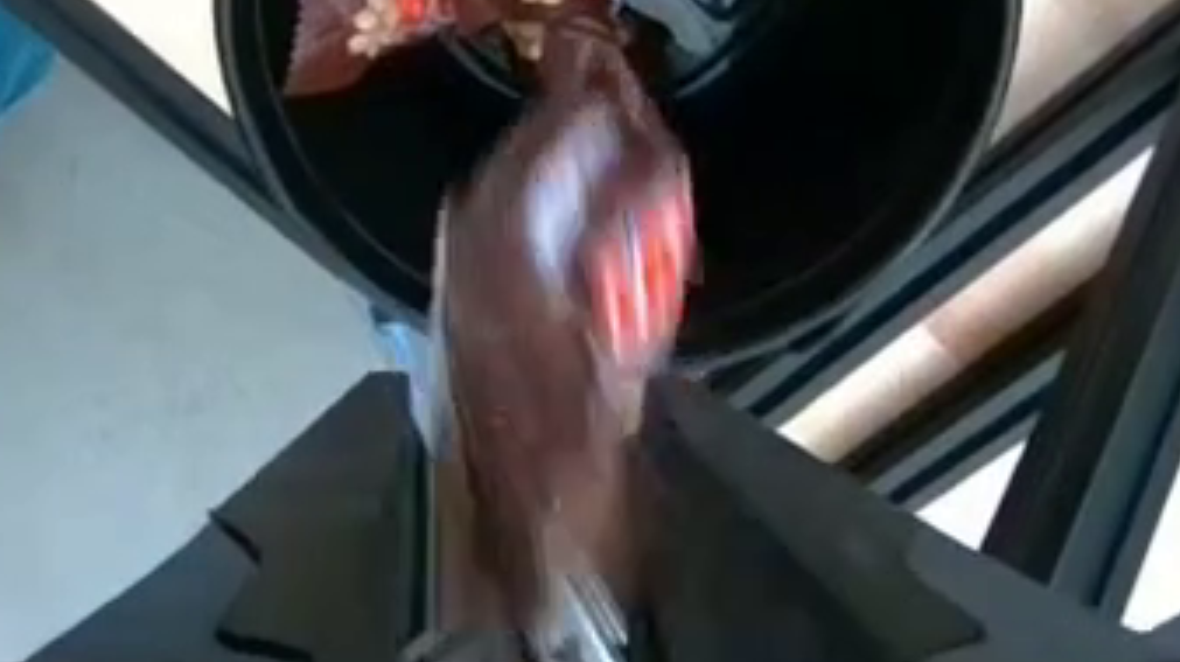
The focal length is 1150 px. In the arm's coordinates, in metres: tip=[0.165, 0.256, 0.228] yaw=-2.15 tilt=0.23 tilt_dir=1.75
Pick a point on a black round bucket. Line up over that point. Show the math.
Black round bucket: pixel (926, 43)
Where the gripper would land: (555, 437)
Error right in the image ≈ 0.064 m
Error up in the image ≈ -0.010 m (as if seen from straight overhead; perspective puts the point's pixel above the landing spot)
Image right, in the arm's axes = (cos(yaw), sin(yaw)) = (cos(-2.15), sin(-2.15)) = (-0.547, -0.837)
Image up, in the arm's axes = (-sin(yaw), cos(yaw)) = (0.837, -0.547)
Move = error right * image right + error up * image up = 0.064 * (-0.547, -0.837) + (-0.010) * (0.837, -0.547) = (-0.043, -0.048) m
Goal = tip + move = (0.165, 0.256) + (-0.043, -0.048) = (0.122, 0.208) m
Distance to move = sqrt((-0.043)^2 + (-0.048)^2) = 0.064 m
Lined up before the move (within 0.02 m)? 0.064 >= 0.02, so no
